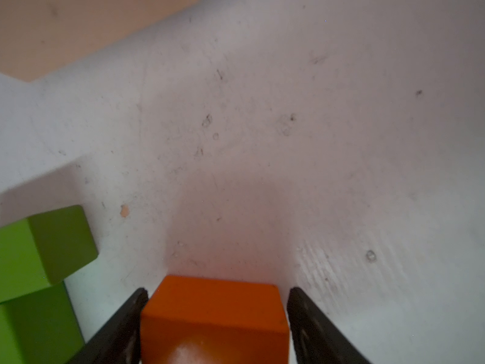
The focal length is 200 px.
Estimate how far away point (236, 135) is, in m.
0.100
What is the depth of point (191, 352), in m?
0.077
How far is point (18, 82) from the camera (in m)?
0.110
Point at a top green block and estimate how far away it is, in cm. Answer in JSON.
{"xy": [20, 258], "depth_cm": 8.7}
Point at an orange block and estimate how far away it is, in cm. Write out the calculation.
Pixel: (209, 321)
Endpoints: (141, 320), (286, 320)
Span in pixels = 286 - 141 = 145 px
Actual span ≈ 5.6 cm
Distance = focal length · actual span / span in pixels = 200 · 5.6 / 145 = 7.7 cm
